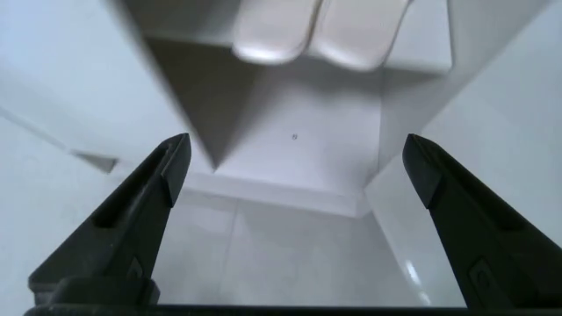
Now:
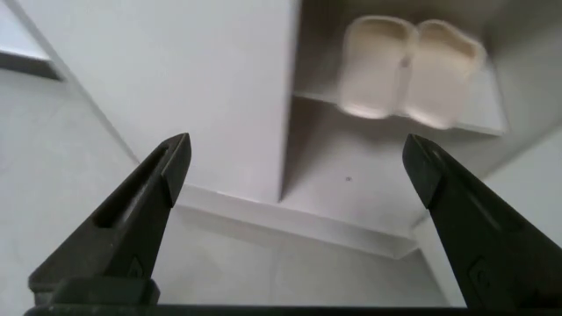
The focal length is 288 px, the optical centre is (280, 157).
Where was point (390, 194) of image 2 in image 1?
[341, 150]
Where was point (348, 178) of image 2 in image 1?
[294, 136]
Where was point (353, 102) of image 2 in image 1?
[252, 42]
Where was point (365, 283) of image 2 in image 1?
[324, 246]
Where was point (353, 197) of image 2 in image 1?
[299, 157]
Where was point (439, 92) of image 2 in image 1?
[365, 20]
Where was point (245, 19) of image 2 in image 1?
out of view
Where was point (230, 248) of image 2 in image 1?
[181, 219]
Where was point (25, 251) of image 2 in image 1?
out of view
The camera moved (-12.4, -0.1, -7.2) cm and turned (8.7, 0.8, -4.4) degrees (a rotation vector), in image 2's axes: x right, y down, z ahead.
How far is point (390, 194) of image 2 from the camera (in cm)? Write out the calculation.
Match in image 1: (341, 150)
Lens distortion: small
With the camera's turn undone = (341, 150) rotated by (-8.7, -0.8, 4.4) degrees = (336, 198)
Parallax in x = 336 - 390 = -54 px
Pixels from centre = 336 - 280 = 56 px
Depth = (focal length * move right - pixels from centre * move ahead) / parallax = (288 * (-12.4) - 56 * (-7.2)) / (-54) = (-3571.2 - (-403.2)) / (-54) = -3168 / (-54) = 58.7 cm
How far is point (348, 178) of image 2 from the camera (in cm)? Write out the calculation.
Match in image 1: (294, 136)
Lens distortion: small
With the camera's turn undone = (294, 136) rotated by (-8.7, -0.8, 4.4) degrees = (290, 181)
Parallax in x = 290 - 348 = -58 px
Pixels from centre = 290 - 280 = 10 px
Depth = (focal length * move right - pixels from centre * move ahead) / parallax = (288 * (-12.4) - 10 * (-7.2)) / (-58) = (-3571.2 - (-72)) / (-58) = -3499.2 / (-58) = 60.3 cm
